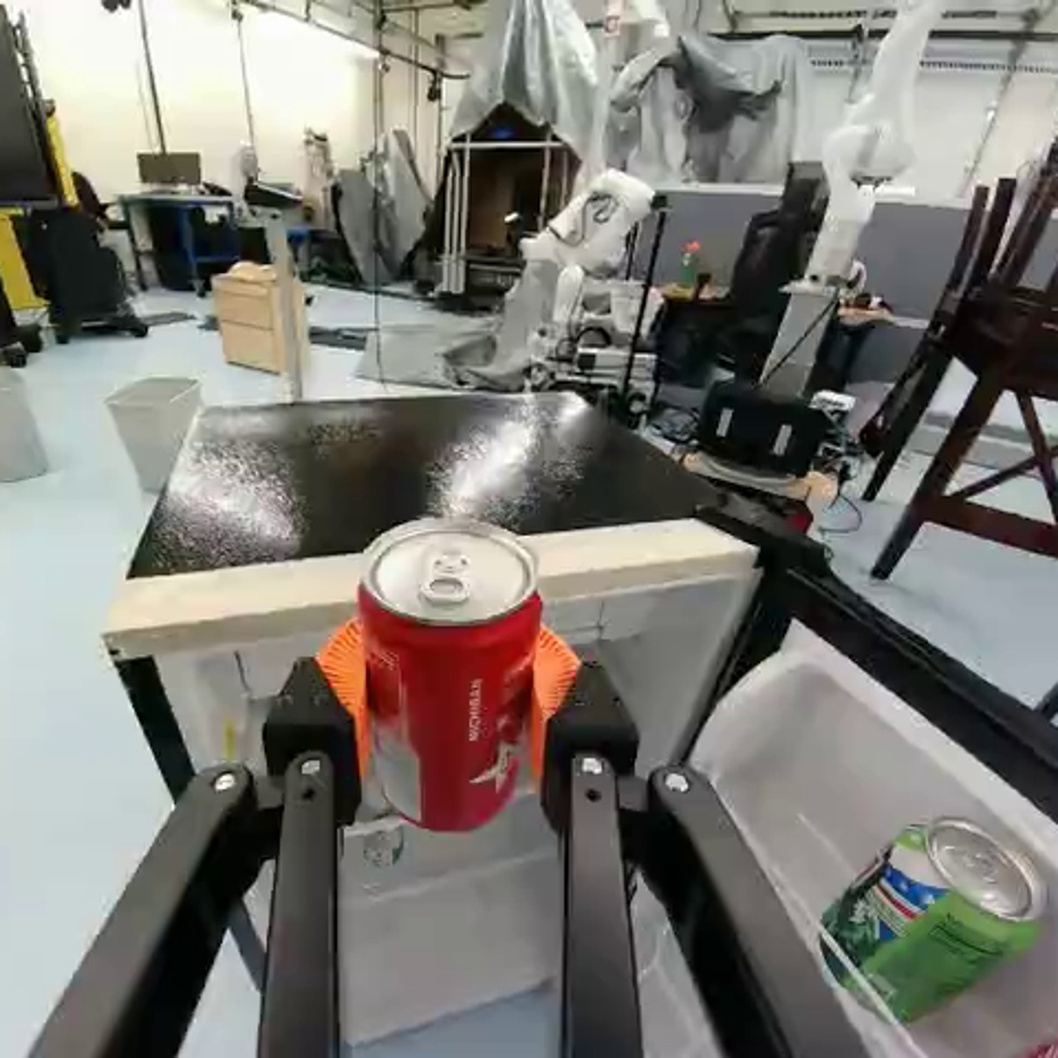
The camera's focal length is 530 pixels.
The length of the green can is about 10 centimeters.
